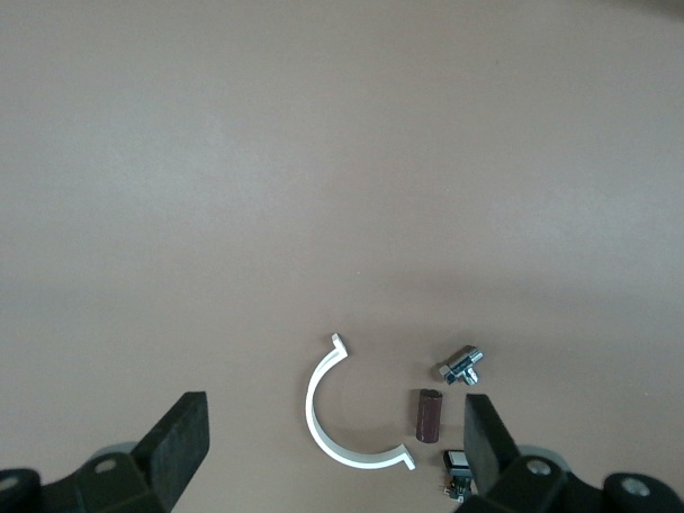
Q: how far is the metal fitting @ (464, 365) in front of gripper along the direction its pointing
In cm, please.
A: 38.1 centimeters
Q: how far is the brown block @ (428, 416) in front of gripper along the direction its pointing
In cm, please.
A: 37.2 centimeters
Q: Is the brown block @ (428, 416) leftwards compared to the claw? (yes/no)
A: no
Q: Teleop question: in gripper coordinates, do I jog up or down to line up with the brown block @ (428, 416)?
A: down
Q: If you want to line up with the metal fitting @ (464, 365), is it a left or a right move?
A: right
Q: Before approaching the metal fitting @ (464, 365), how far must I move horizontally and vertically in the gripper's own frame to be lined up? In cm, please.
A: 13.7 centimeters right, then 11.3 centimeters down
